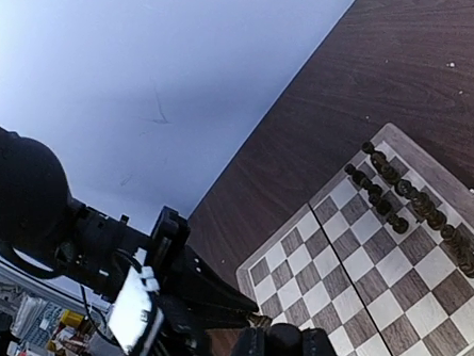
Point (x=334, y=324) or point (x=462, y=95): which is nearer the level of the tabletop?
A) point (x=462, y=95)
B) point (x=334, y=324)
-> A
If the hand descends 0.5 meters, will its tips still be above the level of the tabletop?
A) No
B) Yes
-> A
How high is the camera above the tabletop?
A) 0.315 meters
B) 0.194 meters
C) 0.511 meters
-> A
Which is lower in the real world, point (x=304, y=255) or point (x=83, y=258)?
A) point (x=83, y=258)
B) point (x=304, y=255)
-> B
